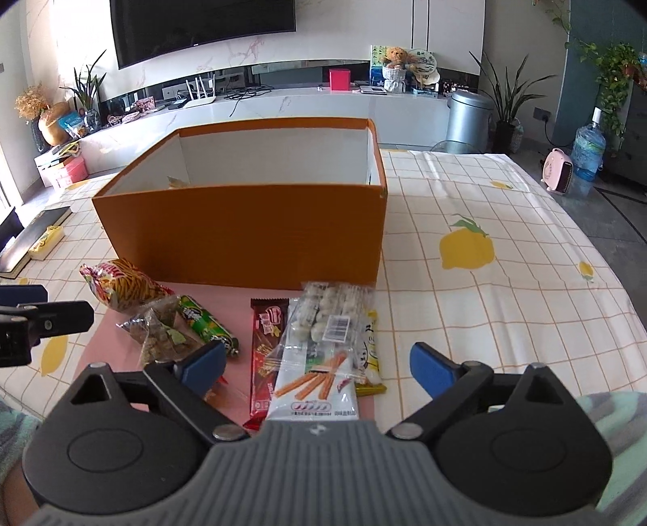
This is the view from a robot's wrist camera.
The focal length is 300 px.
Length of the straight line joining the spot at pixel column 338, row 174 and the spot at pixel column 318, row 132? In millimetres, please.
69
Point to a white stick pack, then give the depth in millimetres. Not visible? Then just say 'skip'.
column 319, row 388, 196 mm
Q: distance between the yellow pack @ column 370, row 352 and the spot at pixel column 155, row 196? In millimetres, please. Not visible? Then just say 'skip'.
222
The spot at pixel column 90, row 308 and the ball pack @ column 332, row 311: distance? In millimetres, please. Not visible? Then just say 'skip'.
172
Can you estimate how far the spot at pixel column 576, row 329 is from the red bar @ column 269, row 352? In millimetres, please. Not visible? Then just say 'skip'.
320
